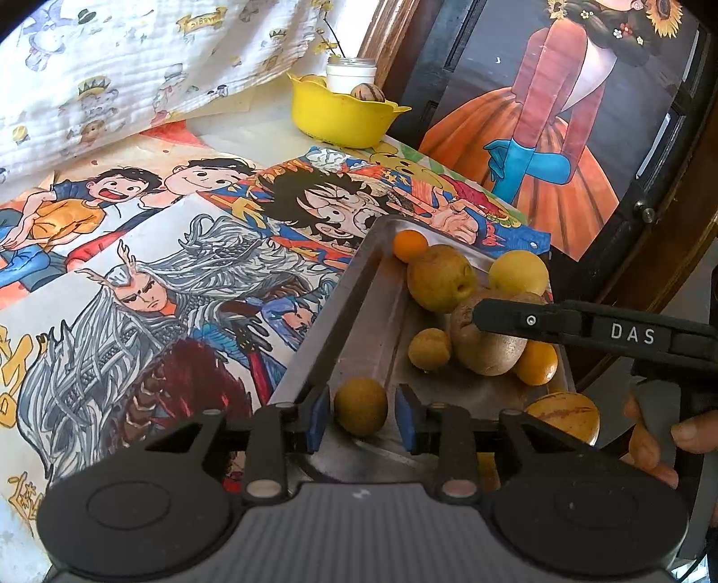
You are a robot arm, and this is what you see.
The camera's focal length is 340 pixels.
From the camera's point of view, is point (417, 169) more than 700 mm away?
no
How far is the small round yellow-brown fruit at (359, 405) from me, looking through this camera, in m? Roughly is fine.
~0.15 m
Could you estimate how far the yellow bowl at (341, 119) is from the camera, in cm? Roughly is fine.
~45 cm
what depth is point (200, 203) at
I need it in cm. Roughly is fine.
~25 cm
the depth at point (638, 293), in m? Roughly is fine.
~0.68 m
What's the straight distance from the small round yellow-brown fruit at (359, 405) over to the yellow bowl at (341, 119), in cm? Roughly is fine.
~45 cm
